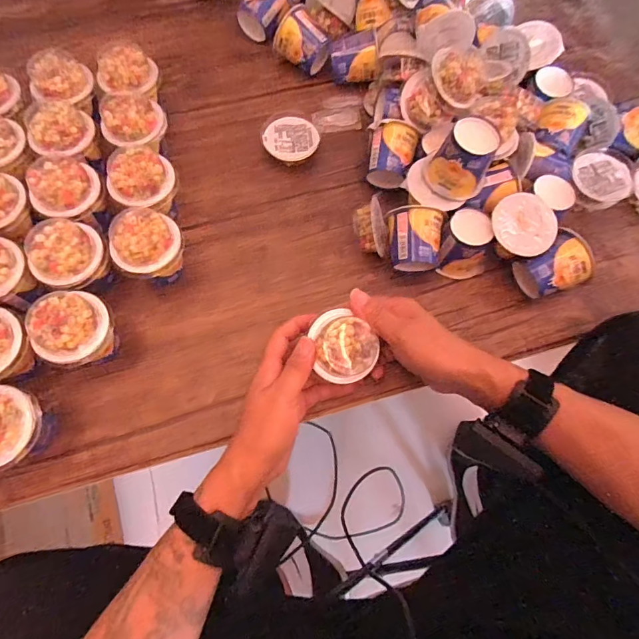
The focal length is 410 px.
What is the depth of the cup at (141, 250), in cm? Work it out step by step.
Endpoints: (108, 244), (183, 244)
Physical size ≈ 8.1 cm
Size in pixels = 183 − 108 = 75 px
Depth = focal length × physical size ÷ size in pixels = 410 × 8.1 ÷ 75 = 44.3 cm
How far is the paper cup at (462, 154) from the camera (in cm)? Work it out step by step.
Endpoints: (482, 118), (444, 198)
Physical size ≈ 9.2 cm
Size in pixels = √((482 − 444)² + (198 − 118)²) = 89 px
Depth = focal length × physical size ÷ size in pixels = 410 × 9.2 ÷ 89 = 42.4 cm
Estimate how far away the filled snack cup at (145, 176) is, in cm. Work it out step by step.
Endpoints: (105, 180), (177, 180)
Physical size ≈ 8.0 cm
Size in pixels = 177 − 105 = 72 px
Depth = focal length × physical size ÷ size in pixels = 410 × 8.0 ÷ 72 = 45.6 cm
